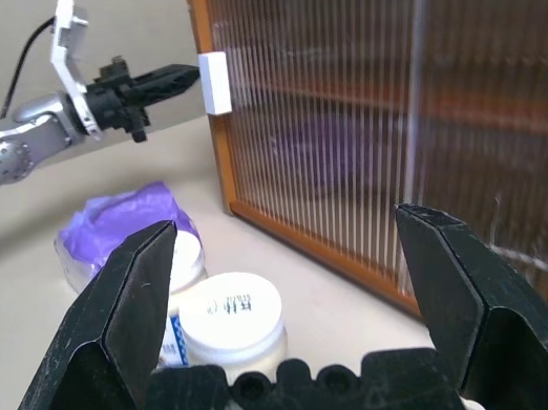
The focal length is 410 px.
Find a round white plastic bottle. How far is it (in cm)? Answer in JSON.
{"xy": [232, 325], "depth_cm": 19.4}
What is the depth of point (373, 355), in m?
0.062
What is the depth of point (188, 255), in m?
0.258
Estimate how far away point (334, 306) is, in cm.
33.1
